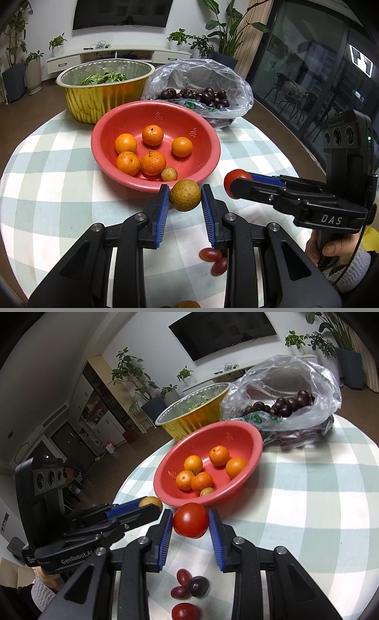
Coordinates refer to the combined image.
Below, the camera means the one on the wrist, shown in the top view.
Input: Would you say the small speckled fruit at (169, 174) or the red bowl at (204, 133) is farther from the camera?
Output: the red bowl
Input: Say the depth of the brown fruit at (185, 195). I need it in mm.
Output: around 109 mm
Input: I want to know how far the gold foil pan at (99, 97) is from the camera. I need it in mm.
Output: around 223 mm
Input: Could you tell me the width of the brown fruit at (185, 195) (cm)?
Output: around 2.5 cm
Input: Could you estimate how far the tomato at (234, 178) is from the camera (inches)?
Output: around 5.2 in
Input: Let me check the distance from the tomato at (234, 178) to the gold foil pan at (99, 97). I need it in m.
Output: around 0.257 m
